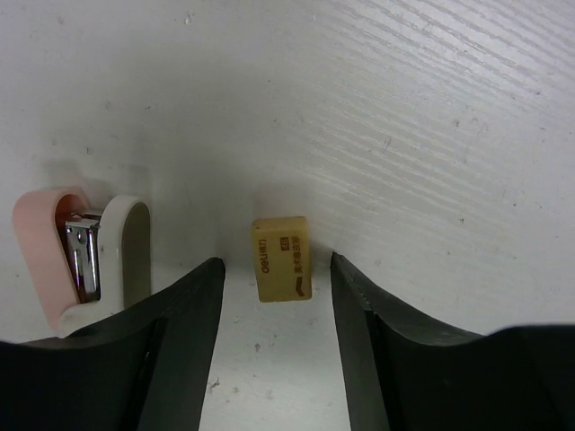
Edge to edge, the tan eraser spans 0.021 meters.
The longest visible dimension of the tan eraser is 0.034 meters.
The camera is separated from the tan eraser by 0.137 meters.
